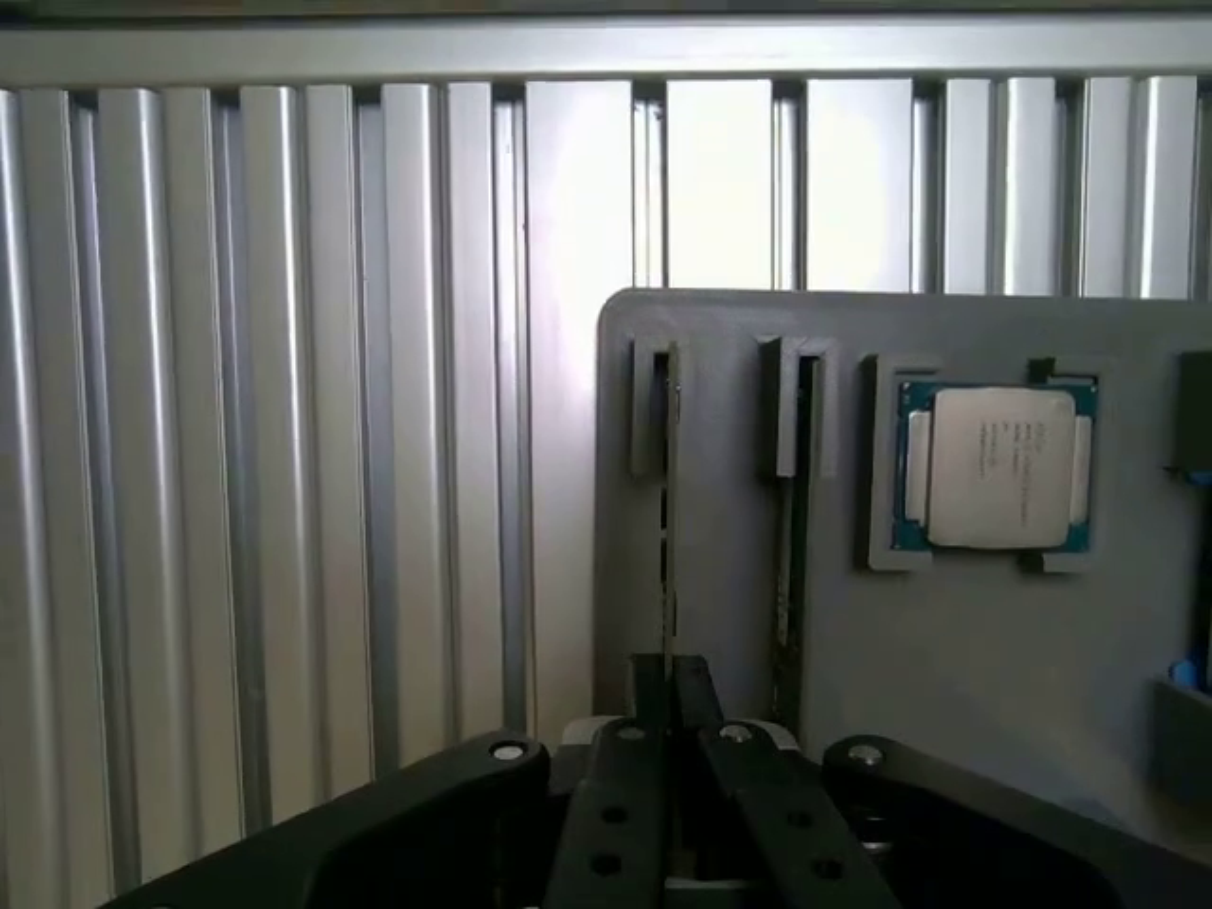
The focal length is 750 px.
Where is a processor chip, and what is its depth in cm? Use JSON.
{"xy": [995, 455], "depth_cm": 19.3}
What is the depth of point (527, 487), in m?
0.216
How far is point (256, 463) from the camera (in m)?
0.216
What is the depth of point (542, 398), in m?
0.212
